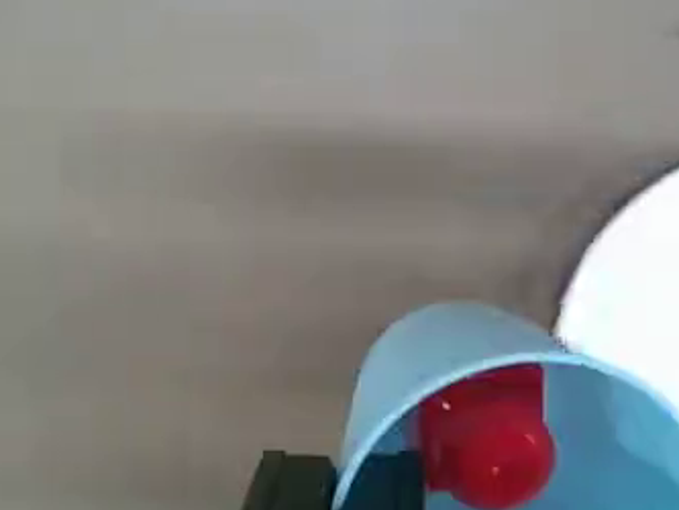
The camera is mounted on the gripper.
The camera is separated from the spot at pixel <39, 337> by 0.372 meters.
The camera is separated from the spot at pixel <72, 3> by 0.325 meters.
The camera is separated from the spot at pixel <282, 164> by 0.340 meters.
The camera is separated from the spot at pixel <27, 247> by 0.358 meters.
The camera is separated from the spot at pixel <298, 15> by 0.321 meters.
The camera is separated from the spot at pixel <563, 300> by 0.336 meters.
